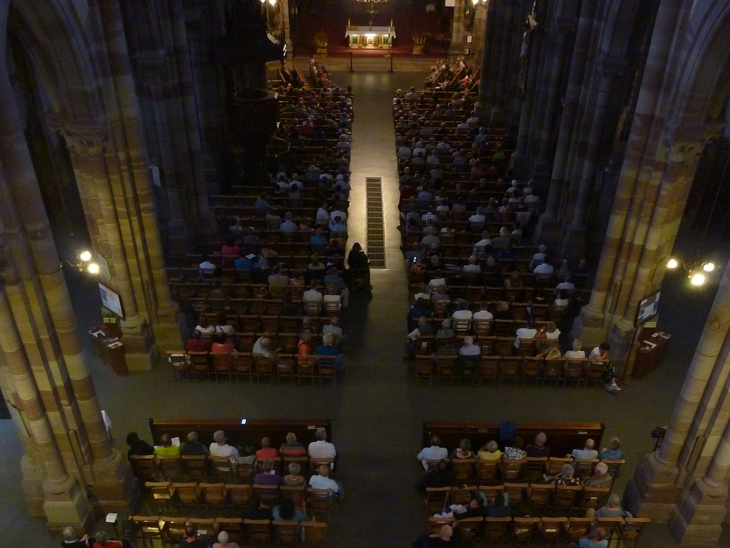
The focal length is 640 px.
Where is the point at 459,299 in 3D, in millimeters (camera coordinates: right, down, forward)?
(2079, 562, 14069)

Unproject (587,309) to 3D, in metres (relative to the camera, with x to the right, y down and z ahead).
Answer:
(4.67, 0.75, 13.43)

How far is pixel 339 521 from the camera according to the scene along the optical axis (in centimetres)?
1011

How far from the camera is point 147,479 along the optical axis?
1053 centimetres

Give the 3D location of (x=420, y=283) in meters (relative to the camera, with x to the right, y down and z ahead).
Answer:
(1.32, 0.23, 15.19)

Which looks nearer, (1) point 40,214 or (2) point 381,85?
(1) point 40,214

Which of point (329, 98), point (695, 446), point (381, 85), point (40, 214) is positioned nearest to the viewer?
point (40, 214)

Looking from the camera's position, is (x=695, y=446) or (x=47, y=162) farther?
(x=47, y=162)

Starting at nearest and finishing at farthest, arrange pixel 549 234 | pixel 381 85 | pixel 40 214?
pixel 40 214 < pixel 549 234 < pixel 381 85

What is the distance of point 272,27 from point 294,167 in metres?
17.5

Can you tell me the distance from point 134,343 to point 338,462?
492cm

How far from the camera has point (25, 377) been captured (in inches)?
335

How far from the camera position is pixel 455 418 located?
39.8 feet

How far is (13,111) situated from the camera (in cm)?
750

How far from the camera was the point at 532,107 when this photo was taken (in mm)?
21857

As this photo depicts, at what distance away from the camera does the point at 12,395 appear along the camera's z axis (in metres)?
8.82

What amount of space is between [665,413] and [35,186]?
11.4m

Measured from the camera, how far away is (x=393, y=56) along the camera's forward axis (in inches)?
1479

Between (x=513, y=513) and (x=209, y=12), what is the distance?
56.3 feet

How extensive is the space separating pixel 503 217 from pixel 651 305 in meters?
6.20

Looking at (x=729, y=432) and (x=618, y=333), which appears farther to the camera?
(x=618, y=333)

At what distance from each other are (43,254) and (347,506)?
5.98 meters

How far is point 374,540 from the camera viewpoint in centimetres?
980
